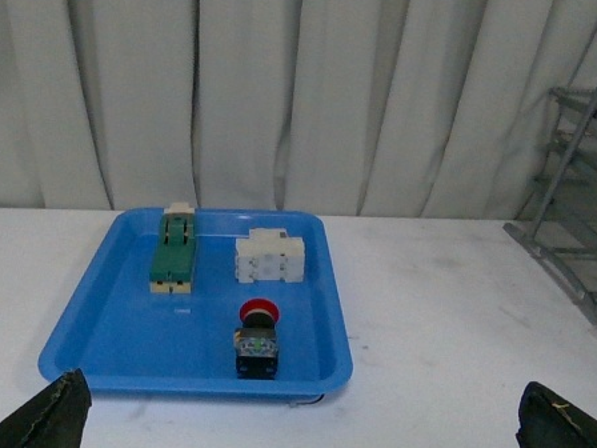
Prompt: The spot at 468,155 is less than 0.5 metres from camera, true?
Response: no

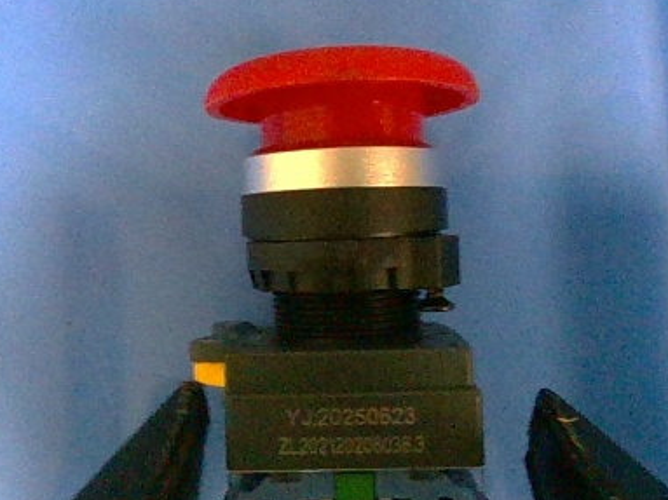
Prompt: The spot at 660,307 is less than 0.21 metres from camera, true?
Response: yes

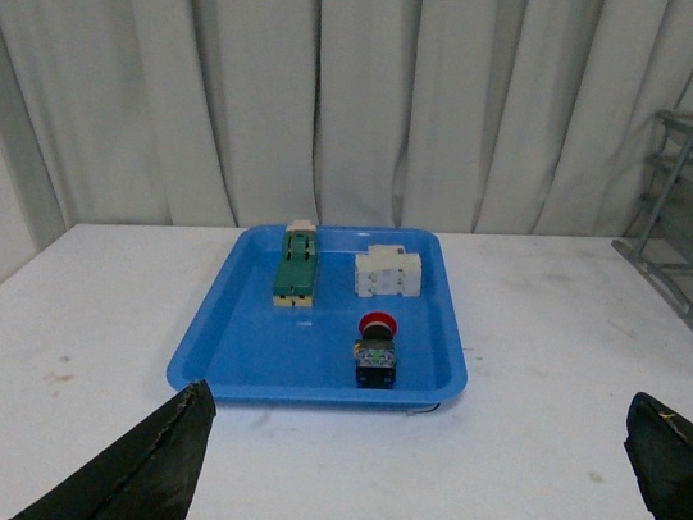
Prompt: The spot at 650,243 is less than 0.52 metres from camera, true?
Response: no

